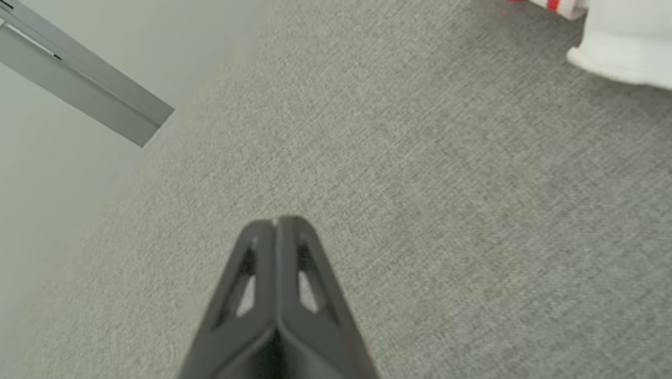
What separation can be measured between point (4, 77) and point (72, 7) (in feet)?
0.41

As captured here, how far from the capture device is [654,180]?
0.16m

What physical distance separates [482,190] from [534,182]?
16mm

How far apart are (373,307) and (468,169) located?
5.4 cm

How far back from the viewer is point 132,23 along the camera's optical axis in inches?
26.80

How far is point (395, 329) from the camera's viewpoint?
7.47 inches

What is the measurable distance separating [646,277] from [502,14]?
113mm

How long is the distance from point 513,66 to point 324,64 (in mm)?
105

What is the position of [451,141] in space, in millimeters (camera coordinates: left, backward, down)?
(-38, -212, -16)

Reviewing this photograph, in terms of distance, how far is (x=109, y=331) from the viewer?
308 mm

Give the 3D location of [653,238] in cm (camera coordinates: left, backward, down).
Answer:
(-7.7, -15.8, 1.2)

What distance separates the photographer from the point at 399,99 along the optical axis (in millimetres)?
242

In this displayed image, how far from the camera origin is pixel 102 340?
31.0 cm

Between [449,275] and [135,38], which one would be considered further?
[135,38]

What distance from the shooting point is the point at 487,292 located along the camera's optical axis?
0.581 ft

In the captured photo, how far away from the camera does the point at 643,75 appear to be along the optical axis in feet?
0.54

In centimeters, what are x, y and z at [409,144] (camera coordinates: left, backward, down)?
(-2.6, -22.5, -1.6)

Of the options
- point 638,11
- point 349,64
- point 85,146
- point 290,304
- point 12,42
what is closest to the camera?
point 290,304

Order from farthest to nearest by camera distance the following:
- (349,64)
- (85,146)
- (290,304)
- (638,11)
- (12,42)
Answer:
(85,146) → (12,42) → (349,64) → (638,11) → (290,304)

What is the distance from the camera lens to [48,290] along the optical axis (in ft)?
1.35

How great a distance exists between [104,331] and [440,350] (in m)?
0.21

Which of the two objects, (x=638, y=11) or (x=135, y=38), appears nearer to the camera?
(x=638, y=11)

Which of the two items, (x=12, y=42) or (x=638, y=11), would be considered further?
(x=12, y=42)
